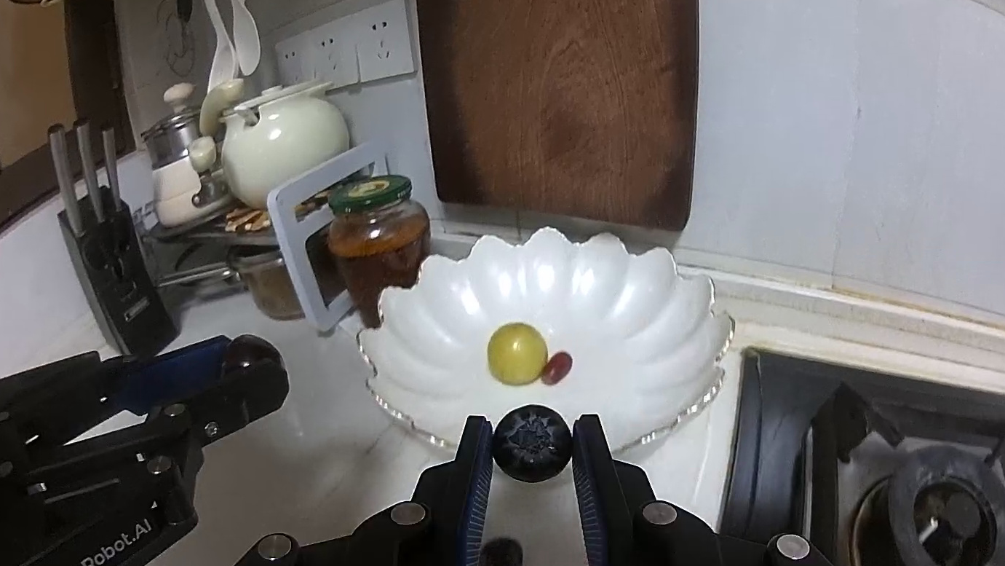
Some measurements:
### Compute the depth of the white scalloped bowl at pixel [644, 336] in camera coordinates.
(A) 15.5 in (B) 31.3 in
A

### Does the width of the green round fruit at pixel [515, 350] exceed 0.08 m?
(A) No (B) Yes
A

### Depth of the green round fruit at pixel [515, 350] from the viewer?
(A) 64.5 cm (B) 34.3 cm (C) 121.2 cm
B

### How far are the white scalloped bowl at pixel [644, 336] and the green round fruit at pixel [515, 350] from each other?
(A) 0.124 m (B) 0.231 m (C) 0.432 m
A

